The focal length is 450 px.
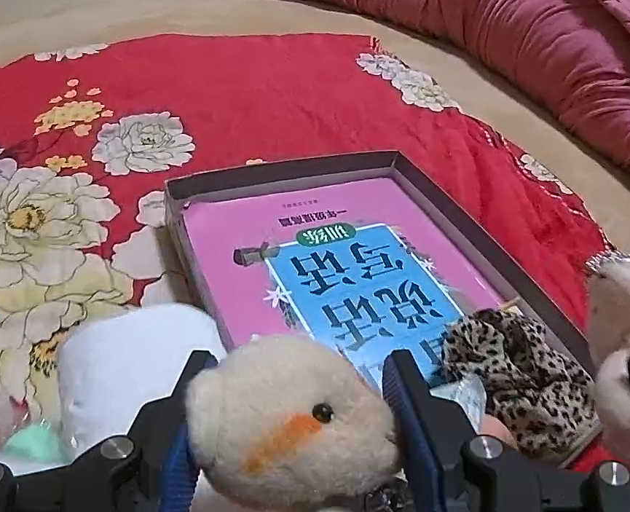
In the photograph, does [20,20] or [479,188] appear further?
[20,20]

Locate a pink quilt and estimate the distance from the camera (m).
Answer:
(564, 44), 0.601 m

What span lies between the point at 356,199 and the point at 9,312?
298mm

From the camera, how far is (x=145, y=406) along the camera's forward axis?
0.092 meters

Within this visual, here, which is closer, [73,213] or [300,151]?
[73,213]

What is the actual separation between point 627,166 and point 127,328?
0.691 meters

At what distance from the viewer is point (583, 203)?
47.1 cm

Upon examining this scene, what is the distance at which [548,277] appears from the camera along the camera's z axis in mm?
351

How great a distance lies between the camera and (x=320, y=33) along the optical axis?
2.423ft

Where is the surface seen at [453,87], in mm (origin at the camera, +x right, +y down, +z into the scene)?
(233, -280, 686)

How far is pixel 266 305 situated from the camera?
294 millimetres

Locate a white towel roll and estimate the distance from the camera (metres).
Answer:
[127,364], 0.173 metres

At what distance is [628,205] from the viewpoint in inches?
19.61

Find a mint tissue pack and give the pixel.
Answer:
(32, 444)

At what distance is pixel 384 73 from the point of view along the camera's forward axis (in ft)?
2.149

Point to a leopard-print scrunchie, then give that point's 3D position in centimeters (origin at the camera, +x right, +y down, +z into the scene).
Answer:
(520, 386), at (11.8, 7.5, 23.0)

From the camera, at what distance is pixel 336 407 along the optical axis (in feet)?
0.314

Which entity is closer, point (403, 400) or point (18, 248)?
point (403, 400)

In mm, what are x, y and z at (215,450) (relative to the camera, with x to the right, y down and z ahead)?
(-20, 41, 86)

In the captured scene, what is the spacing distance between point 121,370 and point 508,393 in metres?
0.201

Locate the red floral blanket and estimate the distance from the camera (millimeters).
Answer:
(236, 102), 516 millimeters

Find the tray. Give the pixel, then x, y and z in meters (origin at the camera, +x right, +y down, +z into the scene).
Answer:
(192,204), at (-0.097, -0.041, 0.345)

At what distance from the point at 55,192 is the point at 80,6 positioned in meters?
0.798
